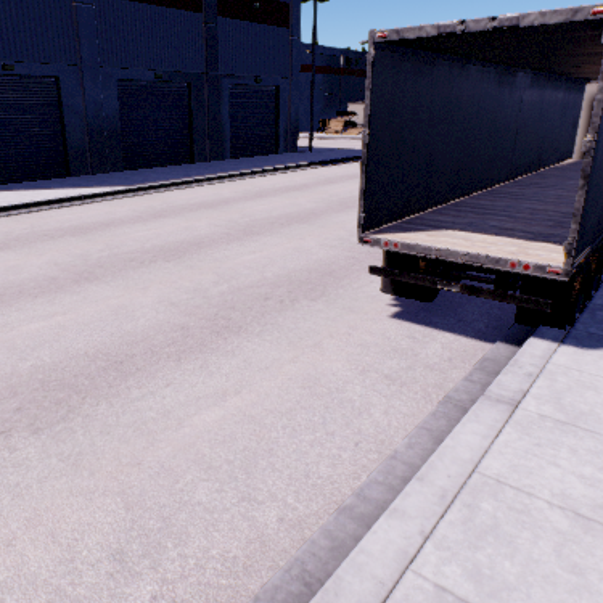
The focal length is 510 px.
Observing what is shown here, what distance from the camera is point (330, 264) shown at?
10.9 metres

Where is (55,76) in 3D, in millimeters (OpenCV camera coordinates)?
(-10861, -9944, 21035)

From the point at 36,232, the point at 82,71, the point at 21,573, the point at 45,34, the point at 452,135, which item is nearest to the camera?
the point at 21,573

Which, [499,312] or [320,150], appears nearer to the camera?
[499,312]

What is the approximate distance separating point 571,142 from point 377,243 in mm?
14497

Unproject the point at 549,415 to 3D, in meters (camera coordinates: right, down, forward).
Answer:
(2.32, 1.08, 5.34)

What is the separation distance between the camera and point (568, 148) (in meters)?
18.5

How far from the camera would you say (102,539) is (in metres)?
3.83

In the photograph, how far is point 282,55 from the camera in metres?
33.0

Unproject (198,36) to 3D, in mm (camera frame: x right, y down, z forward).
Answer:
(-5690, -14545, 26990)

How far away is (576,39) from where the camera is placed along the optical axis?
7141mm

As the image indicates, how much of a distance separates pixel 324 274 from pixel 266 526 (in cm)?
664

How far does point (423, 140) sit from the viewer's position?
28.9ft

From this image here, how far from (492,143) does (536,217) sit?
11.4ft

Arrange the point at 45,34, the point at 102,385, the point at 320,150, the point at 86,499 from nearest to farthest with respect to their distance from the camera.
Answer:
the point at 86,499 → the point at 102,385 → the point at 45,34 → the point at 320,150

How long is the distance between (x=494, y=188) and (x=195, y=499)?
10.3m

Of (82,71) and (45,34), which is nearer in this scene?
(45,34)

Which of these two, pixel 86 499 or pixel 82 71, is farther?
pixel 82 71

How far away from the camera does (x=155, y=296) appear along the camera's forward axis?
8.79 meters

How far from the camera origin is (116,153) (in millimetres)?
24409

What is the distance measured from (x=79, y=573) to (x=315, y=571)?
65.1 inches

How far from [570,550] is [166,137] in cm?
2734

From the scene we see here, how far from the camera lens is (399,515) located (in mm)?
3915
